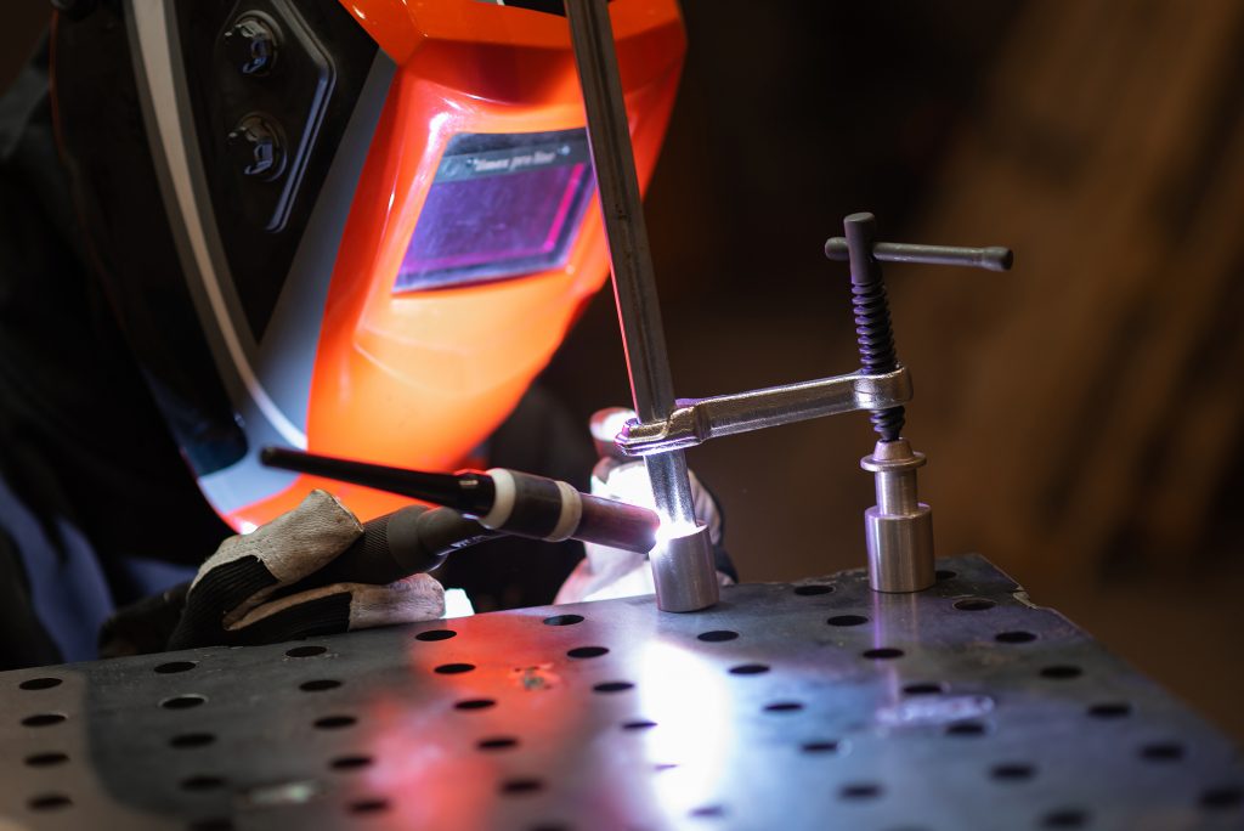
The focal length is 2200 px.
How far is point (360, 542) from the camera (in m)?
1.00
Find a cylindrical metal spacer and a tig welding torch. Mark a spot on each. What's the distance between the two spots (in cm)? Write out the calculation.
Cylindrical metal spacer: pixel (898, 521), depth: about 95.5 cm
Tig welding torch: pixel (465, 515), depth: about 90.7 cm
Gap across the image: about 18.5 cm
Depth gap = 95.5 - 90.7 = 4.8 cm
Straight-line distance = sqrt(gap across the image^2 + depth gap^2) = sqrt(18.5^2 + 4.8^2) = 19.1 cm
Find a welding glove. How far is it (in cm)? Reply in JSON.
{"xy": [275, 589], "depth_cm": 99.5}
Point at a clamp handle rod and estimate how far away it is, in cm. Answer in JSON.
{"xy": [929, 254], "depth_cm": 92.2}
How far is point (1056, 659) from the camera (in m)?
0.87
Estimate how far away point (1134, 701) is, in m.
0.82
